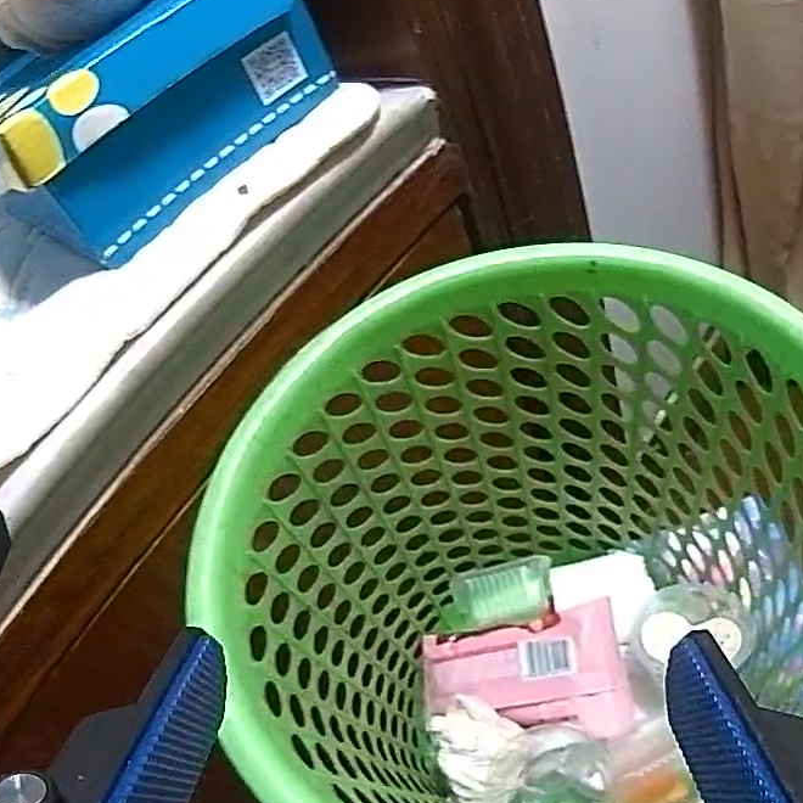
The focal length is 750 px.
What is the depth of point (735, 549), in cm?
38.2
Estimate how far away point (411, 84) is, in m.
0.35
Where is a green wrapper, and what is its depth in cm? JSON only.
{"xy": [500, 591], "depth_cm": 41.0}
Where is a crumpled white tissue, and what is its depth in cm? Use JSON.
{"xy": [482, 750], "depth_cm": 36.1}
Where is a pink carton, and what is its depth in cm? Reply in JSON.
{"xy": [537, 664], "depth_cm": 39.3}
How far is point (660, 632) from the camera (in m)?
0.40
